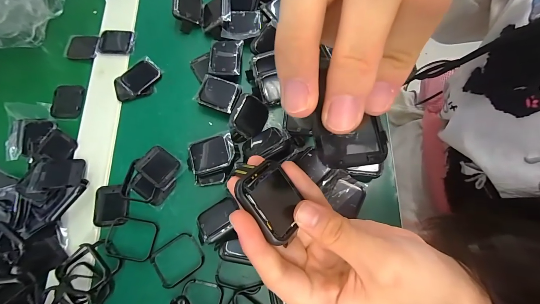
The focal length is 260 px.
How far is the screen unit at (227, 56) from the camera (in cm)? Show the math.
Opposite edges: (209, 57), (241, 57)
Actual size ≈ 3.6 cm
Size in the image = 241 − 209 = 32 px
Depth = focal length × actual size / size in the image = 260 × 3.6 / 32 = 29.2 cm
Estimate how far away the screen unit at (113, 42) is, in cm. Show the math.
Opposite edges: (98, 41), (133, 43)
Actual size ≈ 4.1 cm
Size in the image = √((133 − 98)² + (43 − 41)²) = 35 px
Depth = focal length × actual size / size in the image = 260 × 4.1 / 35 = 30.5 cm
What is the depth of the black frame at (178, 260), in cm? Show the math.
Opposite edges: (157, 274), (199, 245)
Actual size ≈ 4.8 cm
Size in the image = √((199 − 157)² + (274 − 245)²) = 51 px
Depth = focal length × actual size / size in the image = 260 × 4.8 / 51 = 24.5 cm
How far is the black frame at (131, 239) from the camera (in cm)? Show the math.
Opposite edges: (106, 235), (154, 244)
Actual size ≈ 4.6 cm
Size in the image = √((154 − 106)² + (244 − 235)²) = 49 px
Depth = focal length × actual size / size in the image = 260 × 4.6 / 49 = 24.4 cm
